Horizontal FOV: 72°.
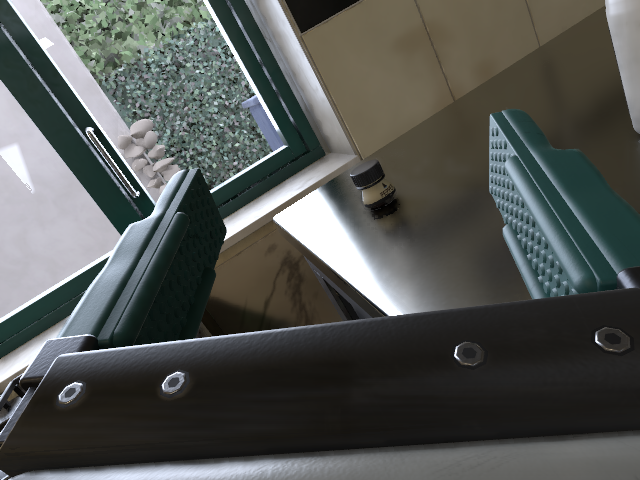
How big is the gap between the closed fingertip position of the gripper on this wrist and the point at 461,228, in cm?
23.1

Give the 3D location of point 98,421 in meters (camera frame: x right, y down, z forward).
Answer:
(-0.032, 0.026, 0.065)

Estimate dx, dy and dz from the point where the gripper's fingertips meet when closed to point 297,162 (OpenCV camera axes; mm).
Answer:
(-54, -135, 739)

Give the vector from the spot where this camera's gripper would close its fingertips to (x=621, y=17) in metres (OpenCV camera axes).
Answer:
(0.194, -0.128, 0.145)

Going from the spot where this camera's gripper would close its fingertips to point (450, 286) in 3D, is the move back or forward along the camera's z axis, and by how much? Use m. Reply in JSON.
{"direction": "forward", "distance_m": 0.147}

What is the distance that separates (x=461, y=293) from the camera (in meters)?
0.286

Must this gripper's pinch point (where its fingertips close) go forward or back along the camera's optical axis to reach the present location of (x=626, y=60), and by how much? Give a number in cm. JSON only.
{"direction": "forward", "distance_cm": 15.9}

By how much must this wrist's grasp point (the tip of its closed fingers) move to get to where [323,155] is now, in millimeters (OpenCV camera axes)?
(-1, -152, 753)

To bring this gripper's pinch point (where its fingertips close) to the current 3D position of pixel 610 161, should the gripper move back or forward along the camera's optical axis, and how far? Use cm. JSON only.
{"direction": "forward", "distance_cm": 18.0}

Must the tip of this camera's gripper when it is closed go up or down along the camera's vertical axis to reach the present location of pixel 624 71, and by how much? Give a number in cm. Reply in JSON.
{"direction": "up", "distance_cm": 10.0}

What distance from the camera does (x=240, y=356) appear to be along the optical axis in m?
0.068

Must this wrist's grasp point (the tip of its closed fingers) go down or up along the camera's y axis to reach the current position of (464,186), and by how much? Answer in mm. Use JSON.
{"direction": "up", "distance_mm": 30}

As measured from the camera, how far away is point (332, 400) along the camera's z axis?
5.9cm

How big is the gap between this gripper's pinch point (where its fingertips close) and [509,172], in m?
0.056

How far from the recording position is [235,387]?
0.210ft

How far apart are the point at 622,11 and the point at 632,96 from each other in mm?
61

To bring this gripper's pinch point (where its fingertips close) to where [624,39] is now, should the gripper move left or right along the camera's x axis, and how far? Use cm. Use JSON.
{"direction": "right", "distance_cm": 20.1}

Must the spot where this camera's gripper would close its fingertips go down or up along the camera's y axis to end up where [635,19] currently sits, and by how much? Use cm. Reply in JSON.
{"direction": "up", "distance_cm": 12.3}
